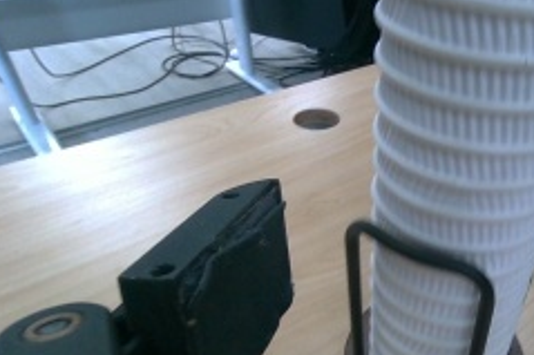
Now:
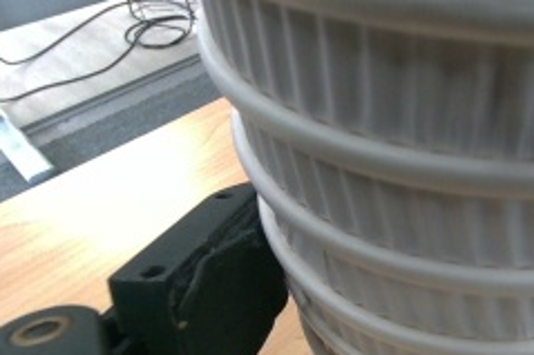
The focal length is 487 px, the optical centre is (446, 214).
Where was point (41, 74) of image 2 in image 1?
[80, 88]
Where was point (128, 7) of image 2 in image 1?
[171, 40]
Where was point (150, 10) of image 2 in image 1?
[190, 44]
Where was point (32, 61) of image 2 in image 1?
[74, 76]
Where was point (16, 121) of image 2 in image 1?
[51, 125]
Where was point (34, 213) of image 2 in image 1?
[106, 152]
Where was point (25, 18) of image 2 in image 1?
[80, 36]
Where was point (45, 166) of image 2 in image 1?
hidden
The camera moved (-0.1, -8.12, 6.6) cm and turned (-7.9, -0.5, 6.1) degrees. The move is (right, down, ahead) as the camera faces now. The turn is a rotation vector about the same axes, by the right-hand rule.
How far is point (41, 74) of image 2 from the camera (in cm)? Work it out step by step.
In image 1: (80, 88)
Lens distortion: too large to triangulate
Estimated depth ≈ 167.9 cm
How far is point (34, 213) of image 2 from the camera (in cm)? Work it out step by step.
In image 1: (106, 152)
Lens distortion: too large to triangulate
Estimated depth ≈ 35.9 cm
